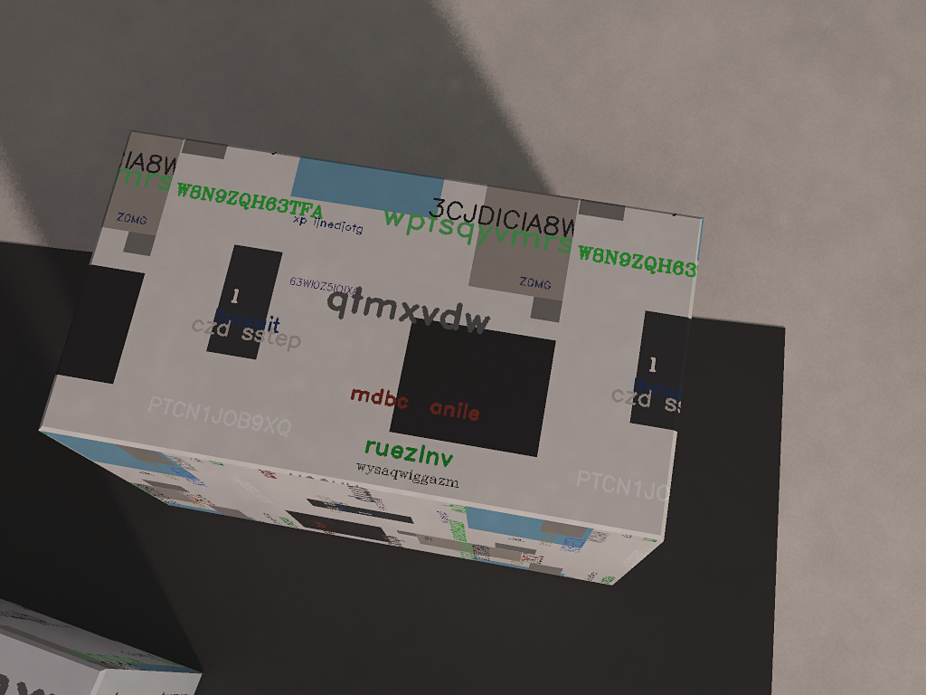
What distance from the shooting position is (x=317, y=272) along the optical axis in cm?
21.4

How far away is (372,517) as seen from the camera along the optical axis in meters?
0.239

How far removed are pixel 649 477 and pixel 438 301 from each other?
5.3 cm

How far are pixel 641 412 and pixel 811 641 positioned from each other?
112 millimetres

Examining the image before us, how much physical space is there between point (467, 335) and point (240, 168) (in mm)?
59

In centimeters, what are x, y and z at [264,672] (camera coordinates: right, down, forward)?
(-5.1, 8.4, 27.8)

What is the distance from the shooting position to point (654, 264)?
0.699 ft

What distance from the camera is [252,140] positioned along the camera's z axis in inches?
12.79

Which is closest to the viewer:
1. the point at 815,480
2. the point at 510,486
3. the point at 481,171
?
the point at 510,486

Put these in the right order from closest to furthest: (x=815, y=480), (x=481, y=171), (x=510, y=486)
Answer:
(x=510, y=486) < (x=815, y=480) < (x=481, y=171)

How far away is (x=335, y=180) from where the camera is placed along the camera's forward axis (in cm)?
22.0

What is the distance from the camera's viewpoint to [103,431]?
0.206m

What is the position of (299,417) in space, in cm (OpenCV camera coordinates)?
(-3.1, 1.3, 20.5)

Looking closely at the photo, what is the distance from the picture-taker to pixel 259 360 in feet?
0.686

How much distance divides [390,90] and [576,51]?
5.9 centimetres

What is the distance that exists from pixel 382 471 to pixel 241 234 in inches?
2.24

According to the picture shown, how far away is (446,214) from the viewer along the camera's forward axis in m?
0.217

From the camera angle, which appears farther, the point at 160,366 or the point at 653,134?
the point at 653,134

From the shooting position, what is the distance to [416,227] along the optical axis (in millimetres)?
217

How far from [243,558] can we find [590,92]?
170 mm

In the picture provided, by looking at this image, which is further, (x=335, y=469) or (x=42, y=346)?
(x=42, y=346)

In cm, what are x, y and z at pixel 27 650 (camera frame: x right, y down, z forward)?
(-8.4, 5.8, 20.7)

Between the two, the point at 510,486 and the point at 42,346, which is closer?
the point at 510,486
